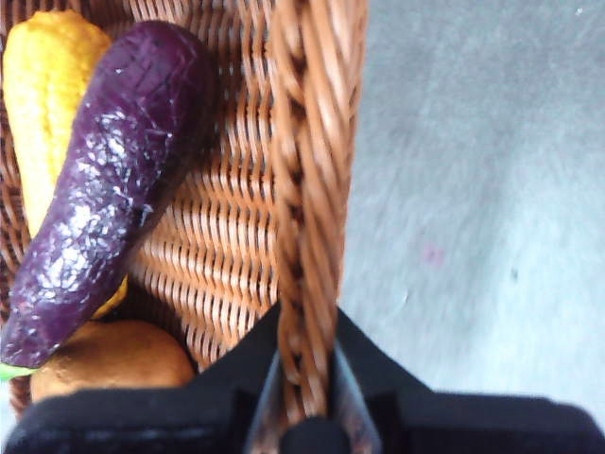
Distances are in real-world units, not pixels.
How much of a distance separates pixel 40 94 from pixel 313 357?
0.141m

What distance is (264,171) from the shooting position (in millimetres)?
153

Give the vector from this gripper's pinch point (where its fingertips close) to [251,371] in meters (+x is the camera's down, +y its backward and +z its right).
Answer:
(0.003, 0.048, -0.011)

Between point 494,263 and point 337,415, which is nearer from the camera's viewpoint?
point 337,415

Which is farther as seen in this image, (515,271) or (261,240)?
(515,271)

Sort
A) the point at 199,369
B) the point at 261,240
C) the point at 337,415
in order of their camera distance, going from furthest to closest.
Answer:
the point at 199,369 > the point at 261,240 > the point at 337,415

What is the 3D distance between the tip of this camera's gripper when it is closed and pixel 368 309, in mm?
102

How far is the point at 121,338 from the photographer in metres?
0.180

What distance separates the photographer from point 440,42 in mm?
190

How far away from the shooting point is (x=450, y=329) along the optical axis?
216 millimetres

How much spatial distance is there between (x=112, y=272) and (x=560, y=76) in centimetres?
19.1

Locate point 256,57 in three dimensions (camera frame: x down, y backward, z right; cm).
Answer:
(-5.8, -14.7, -1.8)

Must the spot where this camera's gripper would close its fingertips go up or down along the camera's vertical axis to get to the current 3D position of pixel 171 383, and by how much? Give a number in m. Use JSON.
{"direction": "down", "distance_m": 0.038}

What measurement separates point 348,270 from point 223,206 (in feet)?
0.293

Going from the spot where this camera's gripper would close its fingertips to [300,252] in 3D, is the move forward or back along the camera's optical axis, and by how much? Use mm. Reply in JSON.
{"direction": "back", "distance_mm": 42}

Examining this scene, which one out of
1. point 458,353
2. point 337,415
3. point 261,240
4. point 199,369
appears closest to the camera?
point 337,415

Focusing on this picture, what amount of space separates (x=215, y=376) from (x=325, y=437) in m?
0.025

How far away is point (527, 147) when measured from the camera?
0.614 ft

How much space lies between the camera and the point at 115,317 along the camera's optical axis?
205 millimetres

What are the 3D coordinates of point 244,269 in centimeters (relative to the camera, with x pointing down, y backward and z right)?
(1.7, -16.4, -2.5)

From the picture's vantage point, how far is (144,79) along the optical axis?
12.7 cm

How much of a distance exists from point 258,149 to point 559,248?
0.460 feet

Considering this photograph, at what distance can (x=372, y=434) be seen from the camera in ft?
0.209

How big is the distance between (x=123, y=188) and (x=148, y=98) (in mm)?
29

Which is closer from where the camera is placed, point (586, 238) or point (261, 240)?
point (261, 240)

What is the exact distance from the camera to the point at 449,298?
0.212 meters

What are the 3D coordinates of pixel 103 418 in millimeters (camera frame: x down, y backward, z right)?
(24, -53, -26)
